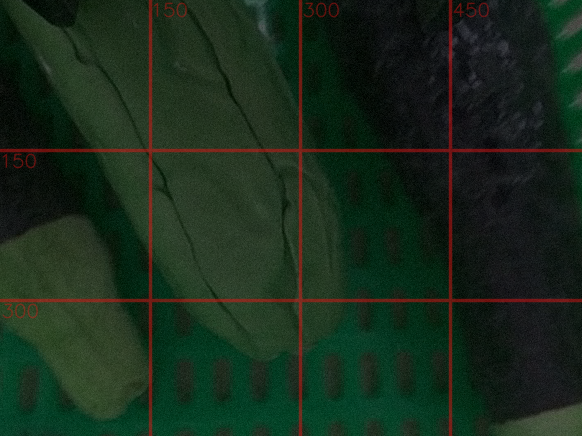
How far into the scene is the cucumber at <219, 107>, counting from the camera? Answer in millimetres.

102

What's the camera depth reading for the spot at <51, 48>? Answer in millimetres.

102

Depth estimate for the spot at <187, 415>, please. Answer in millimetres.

111

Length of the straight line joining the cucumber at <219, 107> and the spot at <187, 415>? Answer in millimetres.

53

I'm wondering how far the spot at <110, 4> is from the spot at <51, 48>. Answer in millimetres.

12

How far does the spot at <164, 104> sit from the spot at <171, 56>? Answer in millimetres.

8

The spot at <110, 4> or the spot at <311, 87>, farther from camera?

spot at <311, 87>

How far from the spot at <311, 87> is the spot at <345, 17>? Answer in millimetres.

22

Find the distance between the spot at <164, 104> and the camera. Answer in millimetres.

101

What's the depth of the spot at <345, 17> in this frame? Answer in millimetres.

111

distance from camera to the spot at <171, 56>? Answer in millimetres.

102

